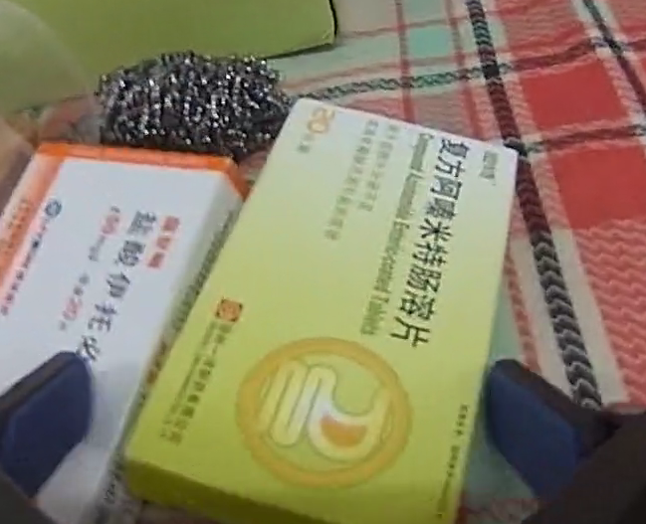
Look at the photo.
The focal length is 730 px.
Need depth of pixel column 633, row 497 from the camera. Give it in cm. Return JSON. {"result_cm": 7.3}
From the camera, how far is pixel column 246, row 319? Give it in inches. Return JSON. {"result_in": 5.4}
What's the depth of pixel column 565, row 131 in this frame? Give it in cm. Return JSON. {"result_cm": 23.8}
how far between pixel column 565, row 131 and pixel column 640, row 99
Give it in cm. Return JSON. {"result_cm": 3.3}
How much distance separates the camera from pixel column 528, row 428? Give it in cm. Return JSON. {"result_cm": 11.4}
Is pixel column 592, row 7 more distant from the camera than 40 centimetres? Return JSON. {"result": false}
